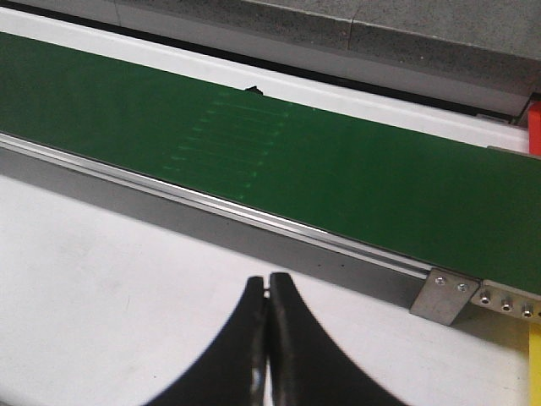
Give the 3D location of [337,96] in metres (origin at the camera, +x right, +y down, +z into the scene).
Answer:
(0.095, -0.131, 0.565)

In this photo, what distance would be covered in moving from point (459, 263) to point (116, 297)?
0.280 meters

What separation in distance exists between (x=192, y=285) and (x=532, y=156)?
33.1 cm

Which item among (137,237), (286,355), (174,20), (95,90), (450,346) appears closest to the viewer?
(286,355)

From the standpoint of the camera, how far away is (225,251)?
39.6cm

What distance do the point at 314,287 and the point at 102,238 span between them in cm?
20.7

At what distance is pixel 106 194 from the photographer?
44.2cm

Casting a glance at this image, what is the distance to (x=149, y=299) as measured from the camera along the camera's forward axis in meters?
0.362

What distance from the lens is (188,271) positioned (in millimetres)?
380

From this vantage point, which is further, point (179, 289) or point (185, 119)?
point (185, 119)

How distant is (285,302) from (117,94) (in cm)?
40.8

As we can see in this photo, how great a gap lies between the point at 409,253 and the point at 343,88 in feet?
1.065

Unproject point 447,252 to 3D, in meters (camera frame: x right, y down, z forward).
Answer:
(0.135, 0.044, 0.314)

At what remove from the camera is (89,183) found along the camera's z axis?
45.0 cm

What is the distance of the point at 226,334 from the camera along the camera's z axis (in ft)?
0.271

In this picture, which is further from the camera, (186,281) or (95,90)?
(95,90)

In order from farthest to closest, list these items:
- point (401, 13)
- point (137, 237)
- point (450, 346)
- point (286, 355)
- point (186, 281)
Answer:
1. point (401, 13)
2. point (137, 237)
3. point (186, 281)
4. point (450, 346)
5. point (286, 355)

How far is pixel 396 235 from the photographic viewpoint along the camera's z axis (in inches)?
12.74

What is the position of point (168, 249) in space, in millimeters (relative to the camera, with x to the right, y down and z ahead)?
(-94, 54, 396)

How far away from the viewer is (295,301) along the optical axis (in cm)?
9.6

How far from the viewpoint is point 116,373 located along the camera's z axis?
0.321 m

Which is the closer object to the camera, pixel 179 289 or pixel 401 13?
pixel 179 289

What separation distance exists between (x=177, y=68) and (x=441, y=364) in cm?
49.7
